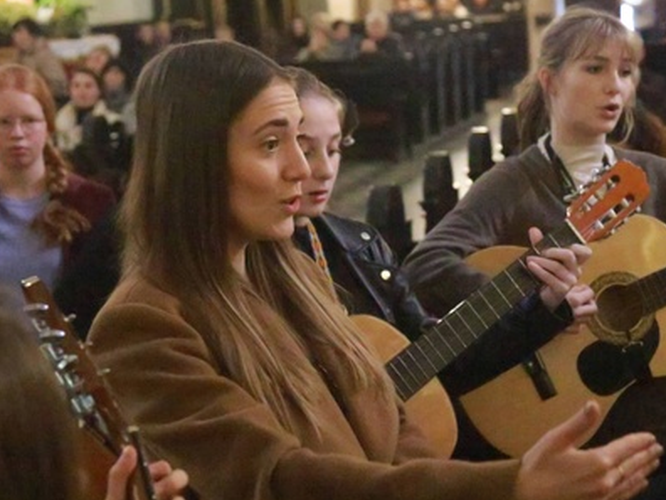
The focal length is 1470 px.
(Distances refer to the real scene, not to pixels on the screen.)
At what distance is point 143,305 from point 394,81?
11556 mm

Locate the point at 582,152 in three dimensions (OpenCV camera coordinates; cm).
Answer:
(53, -21, 310)

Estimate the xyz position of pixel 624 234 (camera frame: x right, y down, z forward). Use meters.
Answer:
(0.62, -0.03, 3.10)

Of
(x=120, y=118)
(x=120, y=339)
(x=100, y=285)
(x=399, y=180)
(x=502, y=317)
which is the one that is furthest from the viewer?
(x=399, y=180)

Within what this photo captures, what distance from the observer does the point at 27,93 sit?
12.3ft

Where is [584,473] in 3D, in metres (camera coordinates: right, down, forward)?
(0.24, 0.22, 1.43)

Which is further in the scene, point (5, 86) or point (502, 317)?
point (5, 86)

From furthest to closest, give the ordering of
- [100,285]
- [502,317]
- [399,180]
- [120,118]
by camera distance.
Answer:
[399,180]
[120,118]
[100,285]
[502,317]

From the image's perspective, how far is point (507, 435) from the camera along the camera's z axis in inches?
125

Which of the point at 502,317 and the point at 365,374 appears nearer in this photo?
the point at 365,374

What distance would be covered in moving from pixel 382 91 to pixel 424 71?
0.94 metres

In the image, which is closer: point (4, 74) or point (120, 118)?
point (4, 74)

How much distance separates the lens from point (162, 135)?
1.82 metres

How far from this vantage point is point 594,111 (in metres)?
3.04

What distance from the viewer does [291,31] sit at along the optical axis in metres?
18.1

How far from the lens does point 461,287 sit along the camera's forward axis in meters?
3.03

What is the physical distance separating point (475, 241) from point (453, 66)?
12.4 metres

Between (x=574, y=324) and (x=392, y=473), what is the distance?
1.27 metres

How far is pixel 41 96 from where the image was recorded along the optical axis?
12.5 ft

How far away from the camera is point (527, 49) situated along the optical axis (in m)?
20.5

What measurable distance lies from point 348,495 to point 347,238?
1193 mm

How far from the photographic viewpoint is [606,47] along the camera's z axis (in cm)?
304

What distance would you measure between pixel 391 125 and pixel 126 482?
1169cm
